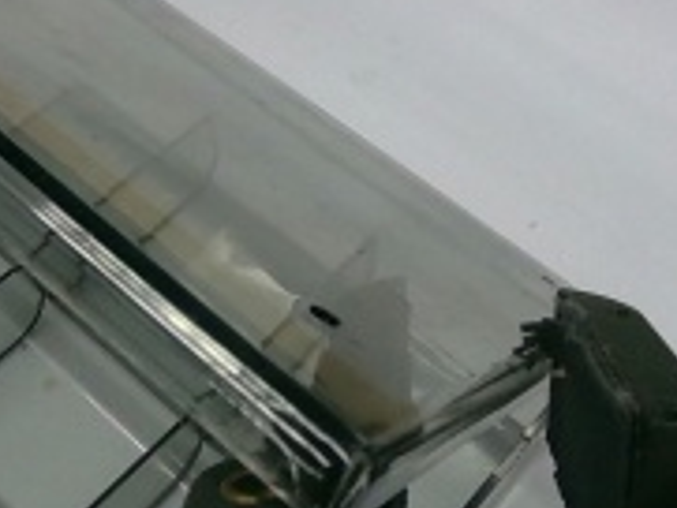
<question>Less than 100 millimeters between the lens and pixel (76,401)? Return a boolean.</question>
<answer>false</answer>
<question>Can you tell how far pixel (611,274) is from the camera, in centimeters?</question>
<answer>Approximately 22.4 centimeters.</answer>
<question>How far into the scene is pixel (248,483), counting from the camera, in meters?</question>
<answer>About 0.074 meters.</answer>
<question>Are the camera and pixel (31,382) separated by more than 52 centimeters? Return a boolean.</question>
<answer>false</answer>
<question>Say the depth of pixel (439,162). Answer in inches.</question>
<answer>9.7 inches from the camera.</answer>
